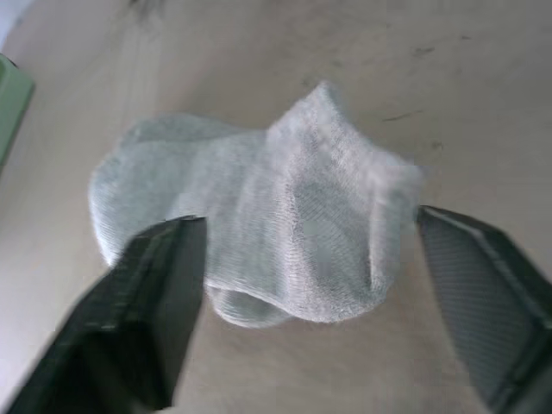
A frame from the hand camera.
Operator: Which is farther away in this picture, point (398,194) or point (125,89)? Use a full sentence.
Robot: Of point (398,194) and point (125,89), the camera is farther from point (125,89).
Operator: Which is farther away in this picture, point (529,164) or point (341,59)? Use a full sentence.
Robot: Of point (529,164) and point (341,59), the camera is farther from point (341,59).
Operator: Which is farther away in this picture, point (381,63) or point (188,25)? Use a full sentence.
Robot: Of point (381,63) and point (188,25), the camera is farther from point (188,25).
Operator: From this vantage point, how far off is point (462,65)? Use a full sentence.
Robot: The distance from the camera to point (462,65) is 136 mm.
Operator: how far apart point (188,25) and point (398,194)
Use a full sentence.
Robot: The segment joining point (188,25) and point (398,194) has a length of 266 mm.
